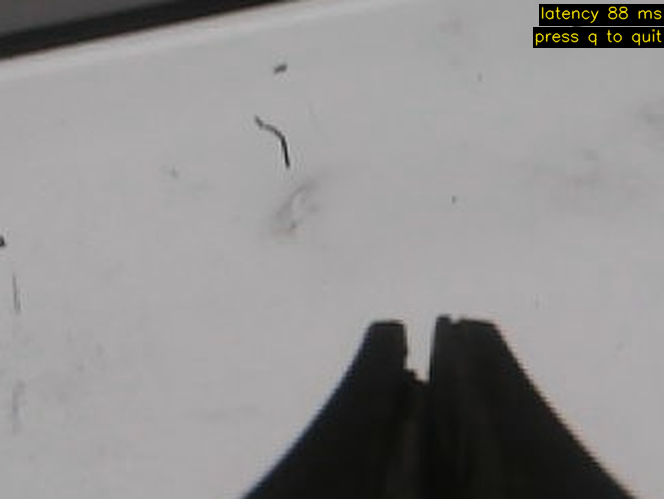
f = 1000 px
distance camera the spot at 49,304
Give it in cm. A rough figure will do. 43 cm
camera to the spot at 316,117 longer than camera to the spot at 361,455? yes
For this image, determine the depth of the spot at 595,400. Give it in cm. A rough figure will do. 36 cm
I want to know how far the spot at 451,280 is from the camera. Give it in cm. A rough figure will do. 40 cm
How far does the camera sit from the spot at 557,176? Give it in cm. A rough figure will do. 42 cm
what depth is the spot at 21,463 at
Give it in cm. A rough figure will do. 39 cm
